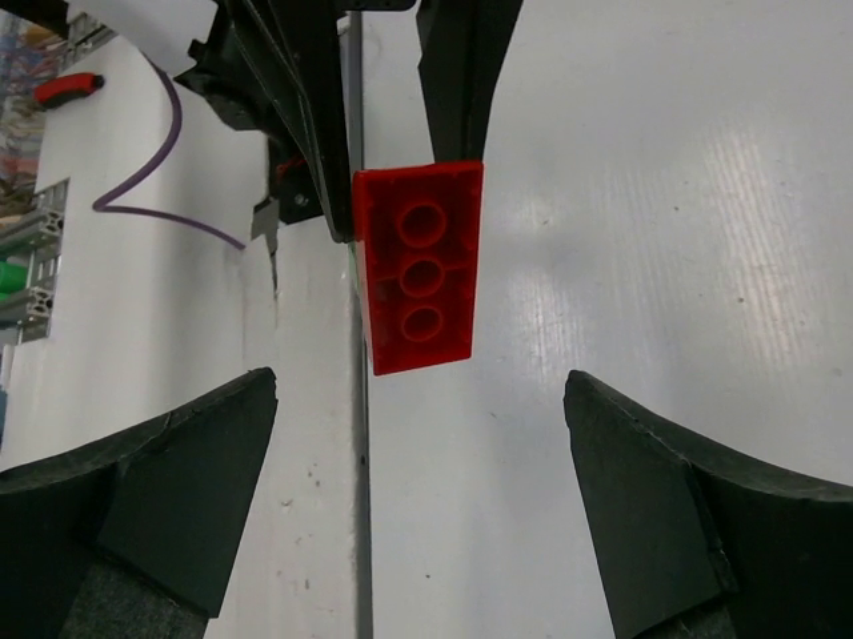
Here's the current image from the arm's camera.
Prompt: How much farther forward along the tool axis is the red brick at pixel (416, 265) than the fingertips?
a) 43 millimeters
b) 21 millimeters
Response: b

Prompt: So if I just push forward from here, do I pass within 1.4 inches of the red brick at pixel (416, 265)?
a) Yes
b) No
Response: a

